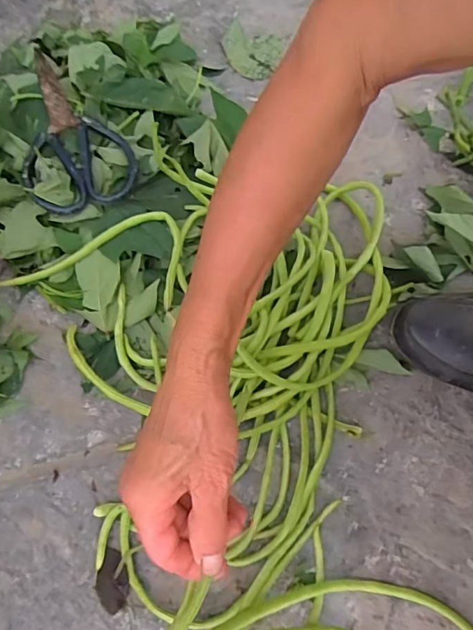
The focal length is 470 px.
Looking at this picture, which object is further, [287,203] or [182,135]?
[182,135]

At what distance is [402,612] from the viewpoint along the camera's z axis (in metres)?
0.392

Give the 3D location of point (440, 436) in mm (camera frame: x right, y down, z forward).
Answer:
(189, 113, 436)

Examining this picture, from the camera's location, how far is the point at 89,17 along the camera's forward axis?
579 mm

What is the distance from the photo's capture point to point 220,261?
246 mm

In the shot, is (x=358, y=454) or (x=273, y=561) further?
(x=358, y=454)

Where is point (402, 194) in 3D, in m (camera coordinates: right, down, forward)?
(0.177, -0.128, 0.508)

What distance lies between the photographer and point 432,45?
206mm

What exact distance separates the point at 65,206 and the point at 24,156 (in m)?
0.073

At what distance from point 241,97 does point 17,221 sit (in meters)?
0.285

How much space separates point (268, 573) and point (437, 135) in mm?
479

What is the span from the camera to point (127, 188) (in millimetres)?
444

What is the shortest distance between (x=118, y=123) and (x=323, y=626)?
494 mm

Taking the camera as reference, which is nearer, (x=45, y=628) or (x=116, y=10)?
(x=45, y=628)

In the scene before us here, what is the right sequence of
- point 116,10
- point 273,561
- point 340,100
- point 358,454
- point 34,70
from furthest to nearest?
point 116,10 → point 34,70 → point 358,454 → point 273,561 → point 340,100

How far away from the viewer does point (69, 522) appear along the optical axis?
41.3cm

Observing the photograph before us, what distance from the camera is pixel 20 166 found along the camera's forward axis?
0.445 m

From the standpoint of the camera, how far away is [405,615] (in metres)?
0.392

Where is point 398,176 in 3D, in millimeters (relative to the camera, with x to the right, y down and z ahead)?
(174, -149, 511)

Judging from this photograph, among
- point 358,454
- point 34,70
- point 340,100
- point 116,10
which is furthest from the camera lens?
point 116,10

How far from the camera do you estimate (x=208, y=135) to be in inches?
18.48

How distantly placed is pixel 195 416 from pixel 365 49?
0.196 meters
